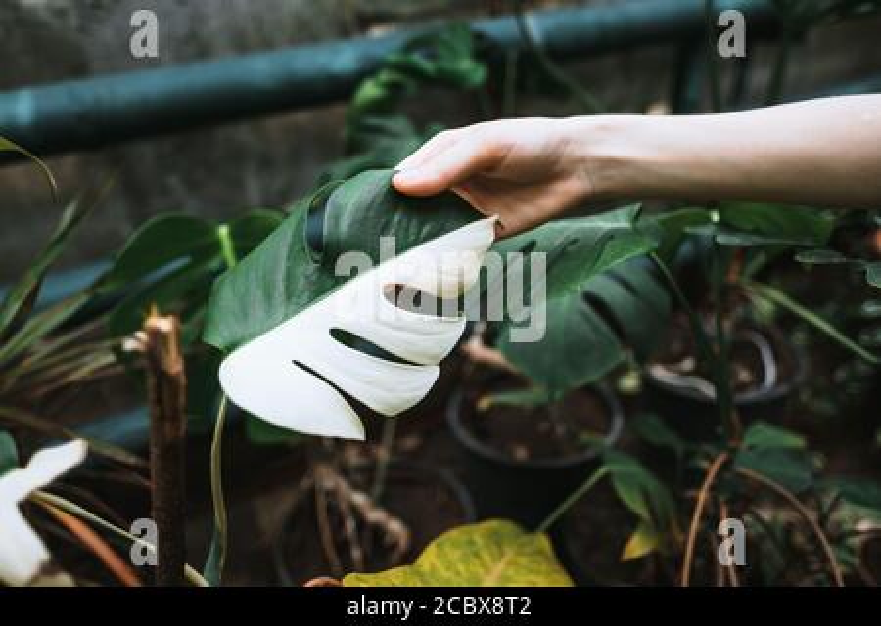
I'm curious how wide the variegated monstera leaf near [335, 308] is. Use cm. Format: JSON

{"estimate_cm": 17}

Would the wooden stake near [167, 443] make it through a 3.5 cm-wide passage? Format: JSON

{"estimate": true}

